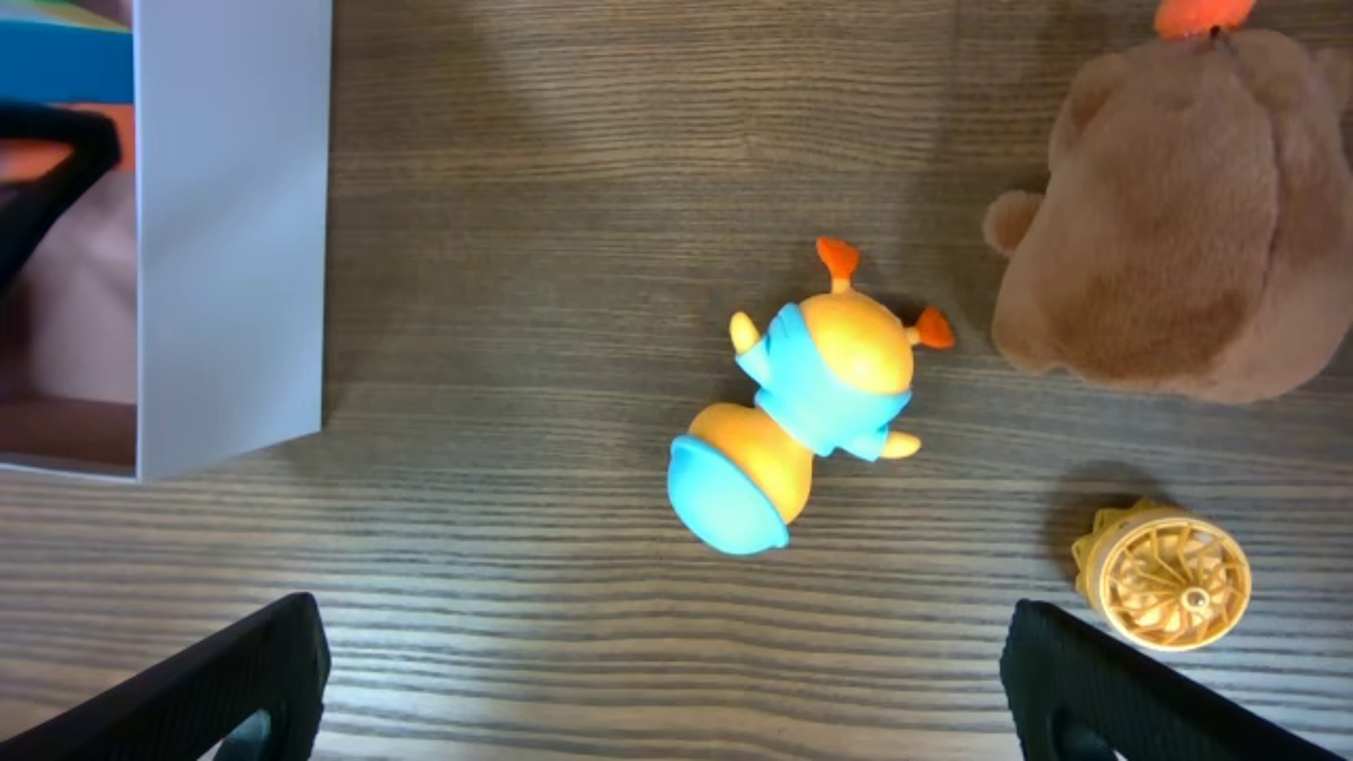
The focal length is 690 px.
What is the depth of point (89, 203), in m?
0.296
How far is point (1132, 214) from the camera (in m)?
0.186
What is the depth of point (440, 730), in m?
0.307
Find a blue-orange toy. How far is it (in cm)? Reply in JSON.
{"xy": [829, 362], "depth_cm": 22.4}
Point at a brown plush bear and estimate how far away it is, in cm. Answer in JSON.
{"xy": [1176, 288], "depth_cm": 18.1}
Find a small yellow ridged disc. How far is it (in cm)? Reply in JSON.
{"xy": [1163, 580], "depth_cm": 24.0}
